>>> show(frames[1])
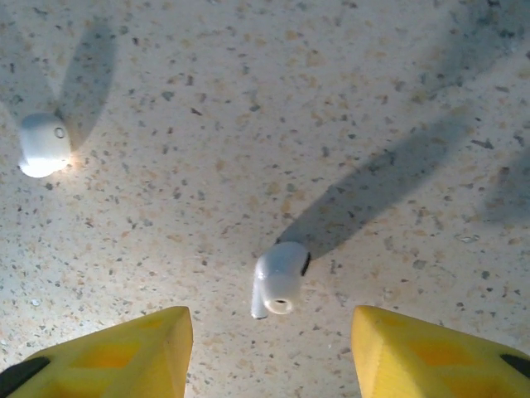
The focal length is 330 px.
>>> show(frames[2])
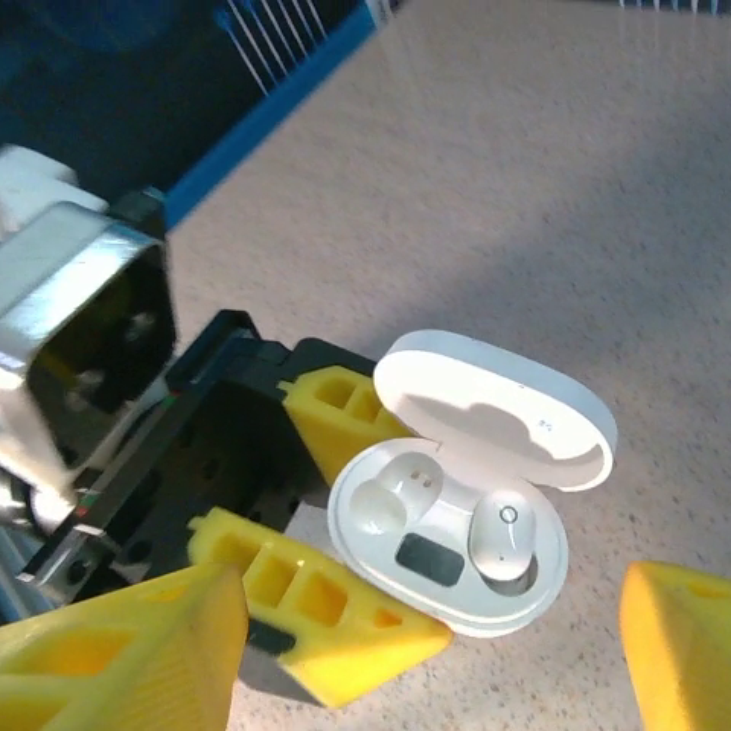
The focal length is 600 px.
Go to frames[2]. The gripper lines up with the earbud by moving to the right.
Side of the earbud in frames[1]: left.
